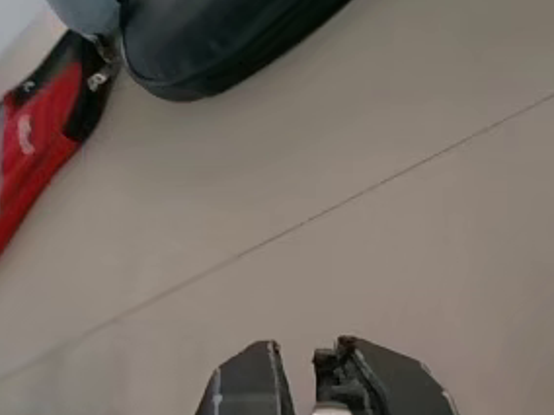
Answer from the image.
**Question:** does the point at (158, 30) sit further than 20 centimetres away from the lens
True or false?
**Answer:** True

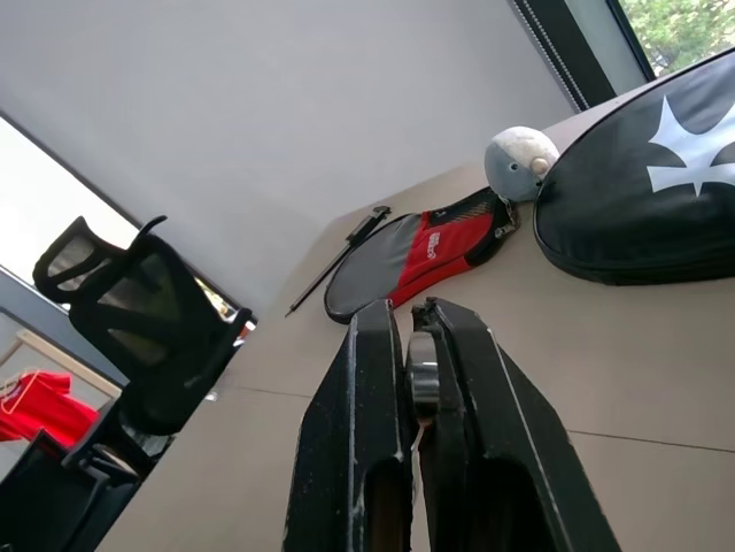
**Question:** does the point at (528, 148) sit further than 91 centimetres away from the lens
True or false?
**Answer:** False

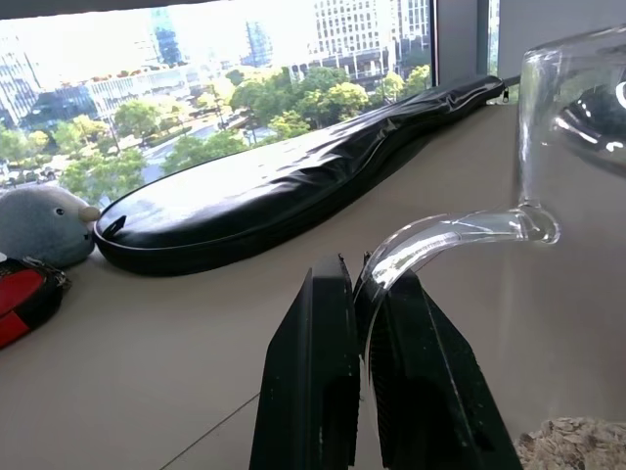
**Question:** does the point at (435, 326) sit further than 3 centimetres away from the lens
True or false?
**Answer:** True

